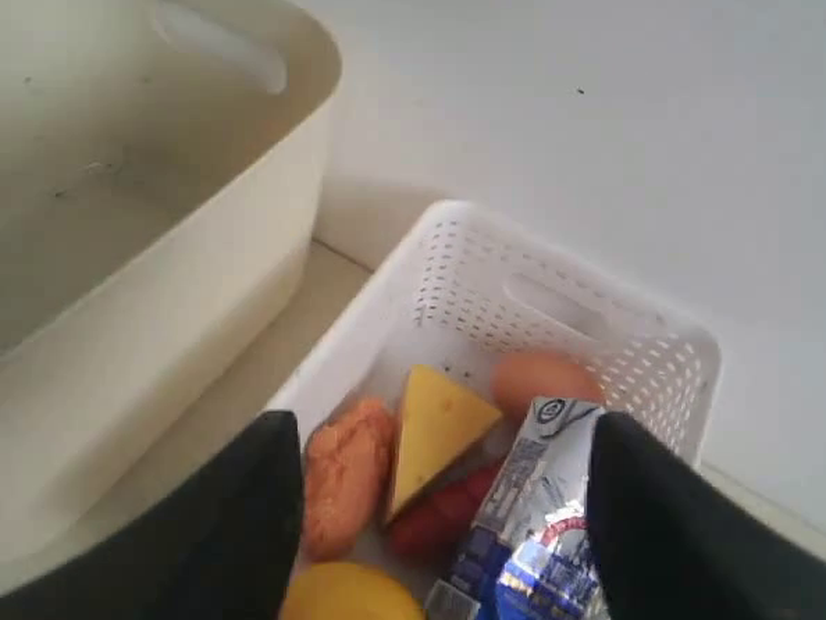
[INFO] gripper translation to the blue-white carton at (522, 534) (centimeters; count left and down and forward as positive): (-3, 11, 10)
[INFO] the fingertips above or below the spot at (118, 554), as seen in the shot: above
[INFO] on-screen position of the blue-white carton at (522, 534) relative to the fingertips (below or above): below
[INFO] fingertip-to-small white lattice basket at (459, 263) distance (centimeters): 22
